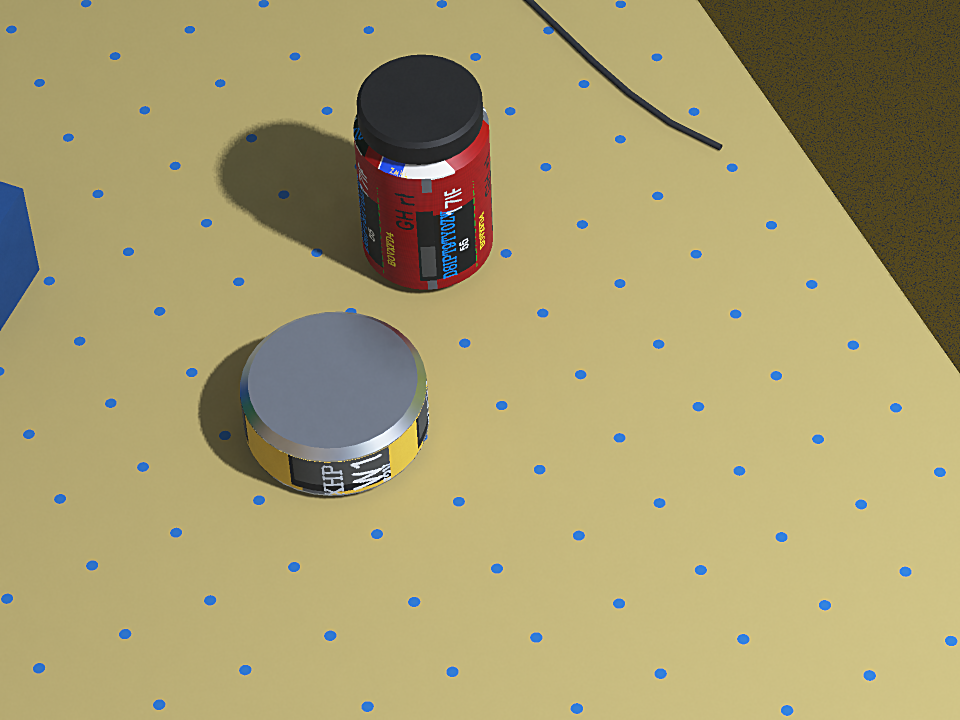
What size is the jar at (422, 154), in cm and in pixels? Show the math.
True size ≈ 11.4 cm
Edges: (415, 55), (433, 288)
Size in pixels = sqrt((433 - 415)^2 + (288 - 55)^2) = 234 px
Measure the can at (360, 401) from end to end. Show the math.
True size ≈ 8.4 cm
Edges: (242, 409), (427, 397)
Size in pixels = sqrt((427 - 242)^2 + (409 - 397)^2) = 185 px
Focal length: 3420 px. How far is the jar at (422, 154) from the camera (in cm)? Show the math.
Distance = focal length * true size / size in pixels = 3420 * 11.4 / 234 = 166.6 cm
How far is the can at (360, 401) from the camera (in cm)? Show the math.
Distance = focal length * true size / size in pixels = 3420 * 8.4 / 185 = 155.3 cm
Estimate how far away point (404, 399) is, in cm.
154.1
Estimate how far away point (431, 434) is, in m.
1.57
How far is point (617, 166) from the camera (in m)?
1.67
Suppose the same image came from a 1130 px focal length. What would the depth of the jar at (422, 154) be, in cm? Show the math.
Distance = focal length * true size / size in pixels = 1130 * 11.4 / 234 = 55.1 cm
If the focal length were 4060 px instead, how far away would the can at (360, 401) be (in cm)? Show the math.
Distance = focal length * true size / size in pixels = 4060 * 8.4 / 185 = 184.3 cm
